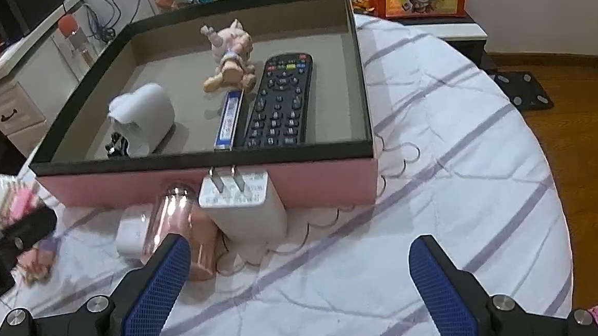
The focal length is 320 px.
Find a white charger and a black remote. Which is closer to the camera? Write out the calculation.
White charger: pixel (245, 205), depth ~ 16.6 cm
Black remote: pixel (276, 121), depth ~ 23.4 cm
Comparison: 16.6 < 23.4
Answer: white charger
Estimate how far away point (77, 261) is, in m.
0.21
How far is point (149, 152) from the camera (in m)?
0.25
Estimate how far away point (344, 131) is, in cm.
24.2
